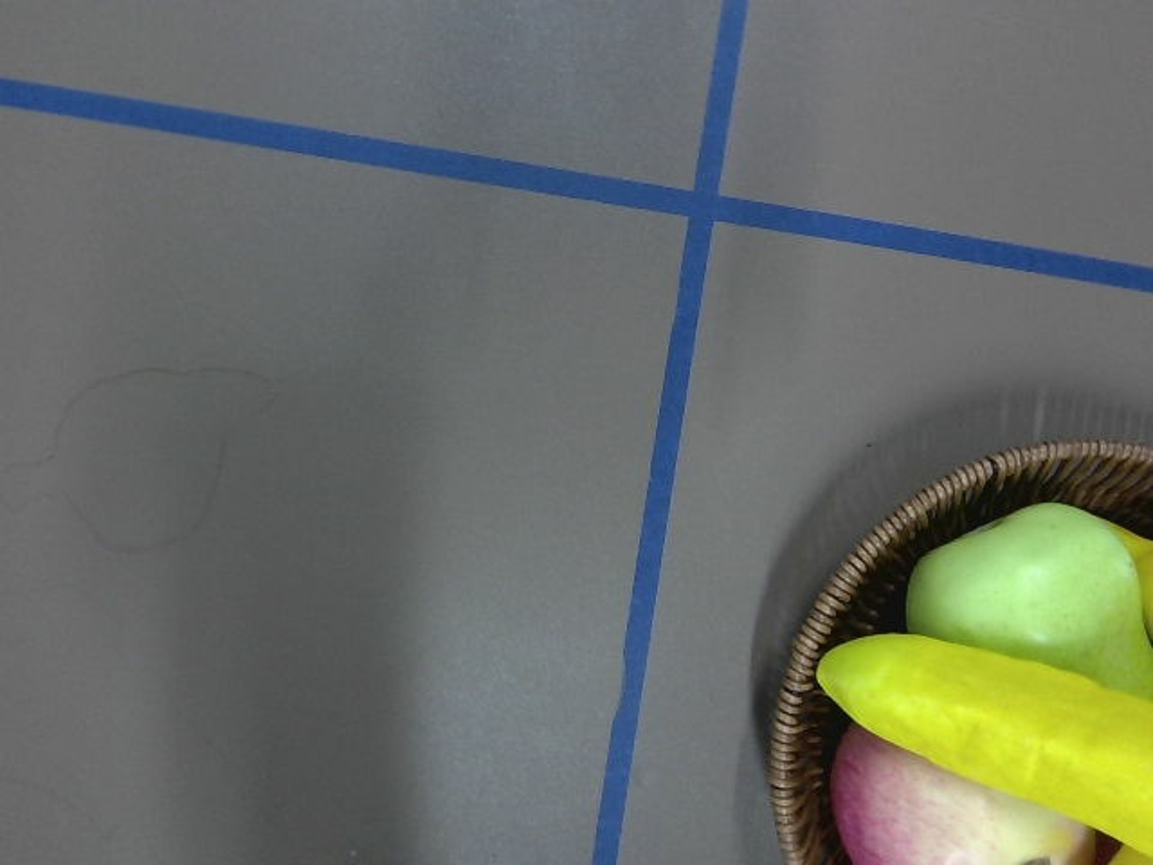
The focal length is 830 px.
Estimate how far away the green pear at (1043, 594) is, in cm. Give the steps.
Actual size: about 5.3 cm
Opposite edges: (1026, 656), (1068, 507)
Size in the image = sqrt((1068 - 1026)^2 + (656 - 507)^2) = 155 px
Distance = focal length * actual size / size in the image = 830 * 5.3 / 155 = 28.4 cm
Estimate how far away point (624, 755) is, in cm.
33.5
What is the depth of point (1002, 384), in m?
0.339
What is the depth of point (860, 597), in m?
0.304
